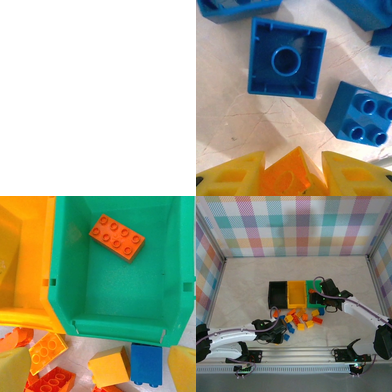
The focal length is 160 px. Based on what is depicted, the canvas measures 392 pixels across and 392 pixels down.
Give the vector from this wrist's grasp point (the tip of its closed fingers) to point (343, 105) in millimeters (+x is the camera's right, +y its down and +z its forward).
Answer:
(29, -31, 1)

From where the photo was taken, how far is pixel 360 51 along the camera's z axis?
3.90 inches

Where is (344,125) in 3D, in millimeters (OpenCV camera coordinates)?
(29, 15, 90)

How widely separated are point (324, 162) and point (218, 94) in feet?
0.228

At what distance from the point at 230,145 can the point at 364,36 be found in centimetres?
10.7

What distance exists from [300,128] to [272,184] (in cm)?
3.8

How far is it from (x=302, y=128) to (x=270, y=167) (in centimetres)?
3.1

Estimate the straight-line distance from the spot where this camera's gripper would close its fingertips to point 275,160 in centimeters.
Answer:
2.2

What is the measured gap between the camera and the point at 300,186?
72mm

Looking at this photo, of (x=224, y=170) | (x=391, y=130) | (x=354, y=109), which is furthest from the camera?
(x=391, y=130)

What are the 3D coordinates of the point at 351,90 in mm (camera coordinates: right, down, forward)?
(32, -4, 90)

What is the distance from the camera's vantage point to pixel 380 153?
0.126 metres

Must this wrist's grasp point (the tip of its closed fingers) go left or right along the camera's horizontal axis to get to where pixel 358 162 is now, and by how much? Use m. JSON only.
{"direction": "right", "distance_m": 0.030}

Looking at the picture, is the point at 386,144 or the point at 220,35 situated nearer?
the point at 220,35

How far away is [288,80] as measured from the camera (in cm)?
9.2

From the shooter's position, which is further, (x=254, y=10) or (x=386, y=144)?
(x=386, y=144)

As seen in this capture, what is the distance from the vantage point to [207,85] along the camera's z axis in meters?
0.088

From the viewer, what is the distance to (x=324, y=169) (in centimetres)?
8.4

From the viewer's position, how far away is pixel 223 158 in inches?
4.04

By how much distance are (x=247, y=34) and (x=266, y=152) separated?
7.5 centimetres

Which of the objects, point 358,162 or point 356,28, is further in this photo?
point 356,28

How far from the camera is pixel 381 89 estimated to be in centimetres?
10.9

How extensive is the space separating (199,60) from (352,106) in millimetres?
86

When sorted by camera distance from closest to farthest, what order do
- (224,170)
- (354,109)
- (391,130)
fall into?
(224,170) < (354,109) < (391,130)

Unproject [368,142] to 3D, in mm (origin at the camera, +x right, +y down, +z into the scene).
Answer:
(44, 26, 94)

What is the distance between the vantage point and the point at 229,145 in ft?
0.331

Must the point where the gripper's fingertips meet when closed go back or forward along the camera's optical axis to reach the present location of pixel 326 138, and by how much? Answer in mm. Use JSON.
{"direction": "forward", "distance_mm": 20}
